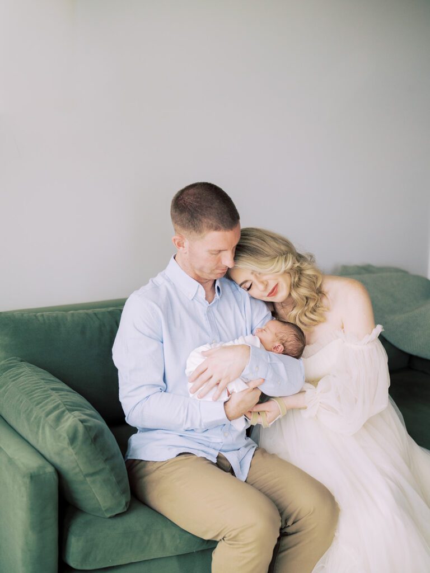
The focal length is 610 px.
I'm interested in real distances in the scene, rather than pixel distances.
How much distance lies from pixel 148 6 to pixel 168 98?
15.6 inches

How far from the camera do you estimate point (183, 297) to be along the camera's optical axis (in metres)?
2.05

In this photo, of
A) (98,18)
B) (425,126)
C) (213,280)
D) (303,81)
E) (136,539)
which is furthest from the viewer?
(425,126)

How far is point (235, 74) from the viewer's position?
9.89 ft

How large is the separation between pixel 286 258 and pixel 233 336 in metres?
0.34

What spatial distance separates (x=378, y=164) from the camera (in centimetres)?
375

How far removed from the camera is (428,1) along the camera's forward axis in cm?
383

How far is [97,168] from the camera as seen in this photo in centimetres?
266

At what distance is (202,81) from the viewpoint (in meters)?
2.91

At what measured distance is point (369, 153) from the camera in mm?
3688

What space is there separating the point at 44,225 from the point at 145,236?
1.60 feet

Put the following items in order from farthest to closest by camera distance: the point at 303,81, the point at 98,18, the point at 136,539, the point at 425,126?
the point at 425,126
the point at 303,81
the point at 98,18
the point at 136,539

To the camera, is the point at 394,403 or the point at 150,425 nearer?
the point at 150,425

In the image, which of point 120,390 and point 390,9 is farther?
point 390,9

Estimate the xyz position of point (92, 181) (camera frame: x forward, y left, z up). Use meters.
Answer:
(2.66, 0.53, 0.46)

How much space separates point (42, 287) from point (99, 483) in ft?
3.91

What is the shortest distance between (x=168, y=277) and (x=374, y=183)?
2.13 metres

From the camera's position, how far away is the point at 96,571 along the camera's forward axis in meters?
1.72

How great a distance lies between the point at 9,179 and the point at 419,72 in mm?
2717

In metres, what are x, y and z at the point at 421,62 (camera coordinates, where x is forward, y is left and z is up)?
(3.88, -1.32, 1.42)

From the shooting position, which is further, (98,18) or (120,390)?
(98,18)

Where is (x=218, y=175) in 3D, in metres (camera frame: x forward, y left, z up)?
(3.03, -0.02, 0.55)

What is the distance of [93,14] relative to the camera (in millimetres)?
2561
